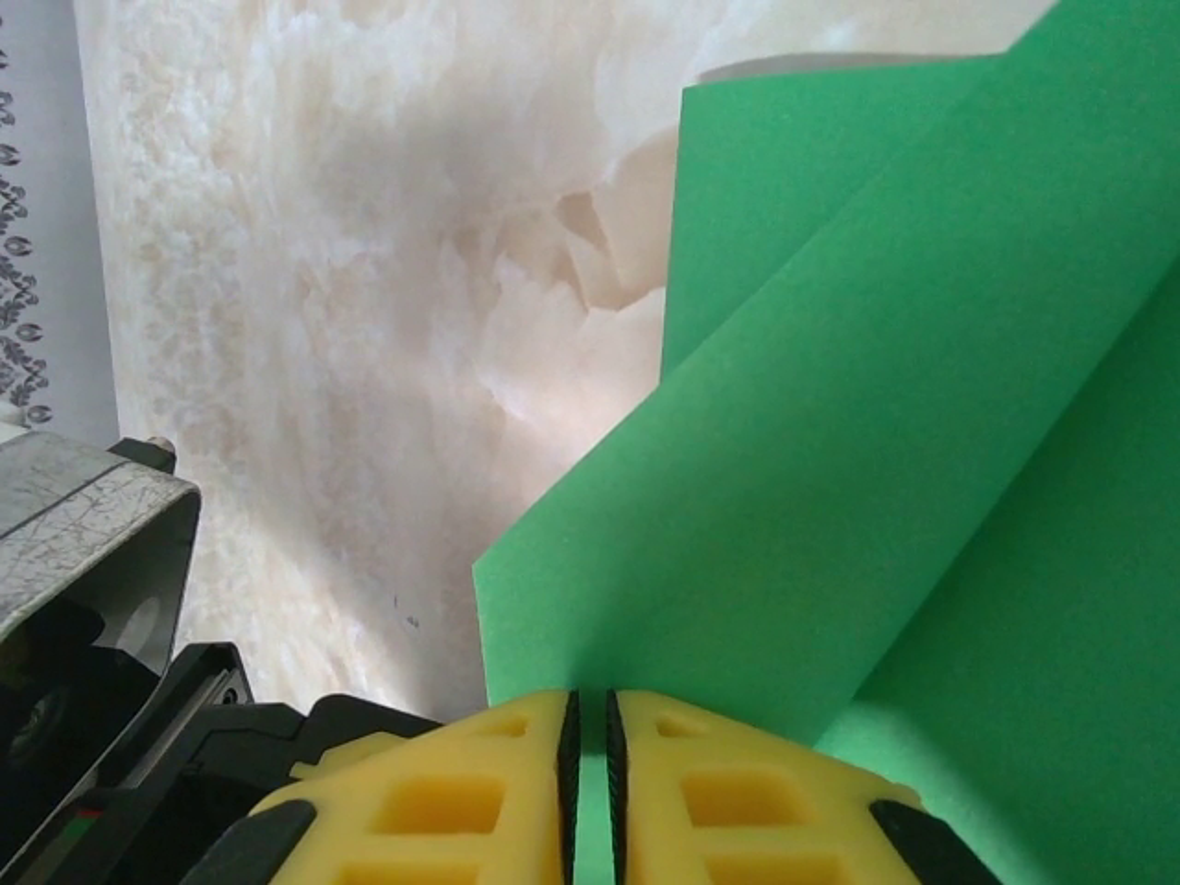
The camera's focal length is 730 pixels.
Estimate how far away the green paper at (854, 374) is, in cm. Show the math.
Real size ≈ 3.5 cm
Endpoints: (767, 284), (987, 510)
Size in the image = √((987 − 767)² + (510 − 284)²) = 315 px
Distance from the camera = focal length × real size ÷ size in the image = 730 × 3.5 ÷ 315 = 8.1 cm
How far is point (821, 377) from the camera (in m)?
0.08
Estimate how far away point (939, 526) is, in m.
0.08
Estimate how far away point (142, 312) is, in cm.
41.3
